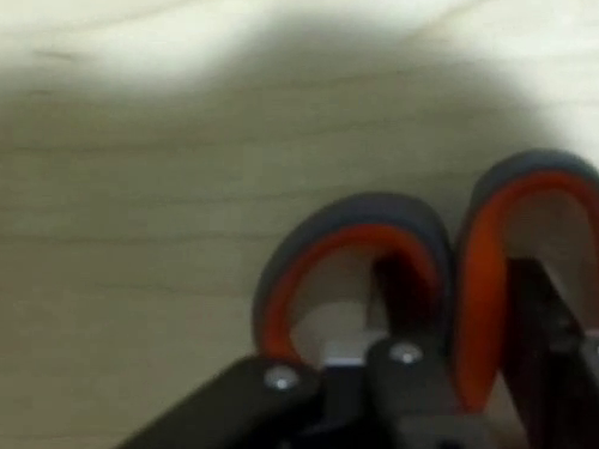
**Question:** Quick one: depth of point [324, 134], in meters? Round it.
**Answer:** It's 0.17 meters away.

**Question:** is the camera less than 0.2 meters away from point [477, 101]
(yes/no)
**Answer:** Yes

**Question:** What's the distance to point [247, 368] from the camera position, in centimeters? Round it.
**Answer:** Point [247, 368] sits about 12 centimeters away.

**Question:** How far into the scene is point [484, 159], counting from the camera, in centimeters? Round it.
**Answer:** It's 17 centimeters away.

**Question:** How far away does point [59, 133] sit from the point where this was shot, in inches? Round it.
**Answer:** Close to 7 inches.

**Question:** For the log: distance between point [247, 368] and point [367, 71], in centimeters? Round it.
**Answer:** It comes to 7 centimeters.

